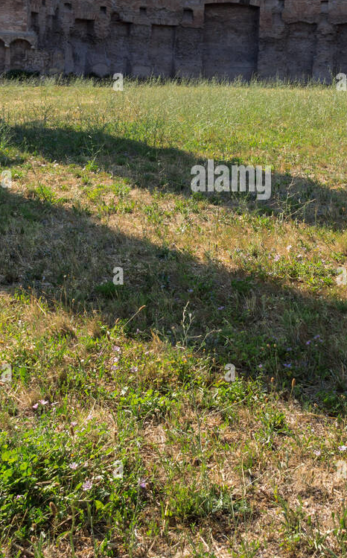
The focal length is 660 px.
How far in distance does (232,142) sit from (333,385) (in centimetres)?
669

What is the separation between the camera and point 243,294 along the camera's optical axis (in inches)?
200

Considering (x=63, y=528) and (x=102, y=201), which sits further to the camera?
(x=102, y=201)

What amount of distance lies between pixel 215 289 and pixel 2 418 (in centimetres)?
209

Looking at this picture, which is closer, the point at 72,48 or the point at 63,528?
the point at 63,528

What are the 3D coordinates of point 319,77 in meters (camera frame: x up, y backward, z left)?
(9.96, -31.74, -7.23)

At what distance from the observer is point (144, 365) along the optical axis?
4017mm

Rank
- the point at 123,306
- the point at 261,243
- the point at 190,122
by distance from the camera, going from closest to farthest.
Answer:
the point at 123,306 < the point at 261,243 < the point at 190,122

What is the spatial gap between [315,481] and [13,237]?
4013 millimetres

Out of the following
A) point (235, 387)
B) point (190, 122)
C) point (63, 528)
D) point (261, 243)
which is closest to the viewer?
point (63, 528)

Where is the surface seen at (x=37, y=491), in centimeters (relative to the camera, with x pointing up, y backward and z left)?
(-91, -303, 58)

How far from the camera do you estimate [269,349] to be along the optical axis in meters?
4.24

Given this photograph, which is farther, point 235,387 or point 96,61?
point 96,61

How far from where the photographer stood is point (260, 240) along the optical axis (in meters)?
6.10

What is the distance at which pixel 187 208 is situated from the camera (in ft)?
23.3

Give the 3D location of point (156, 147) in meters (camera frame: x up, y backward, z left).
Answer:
(1.92, -9.63, 0.25)

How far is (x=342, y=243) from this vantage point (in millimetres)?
5979

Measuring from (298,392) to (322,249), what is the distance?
2.35 meters

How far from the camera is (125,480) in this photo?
3.09 m

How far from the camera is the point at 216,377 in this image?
3983 millimetres

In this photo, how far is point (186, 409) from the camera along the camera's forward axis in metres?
3.68

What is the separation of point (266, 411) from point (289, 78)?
100ft

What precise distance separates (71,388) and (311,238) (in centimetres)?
313
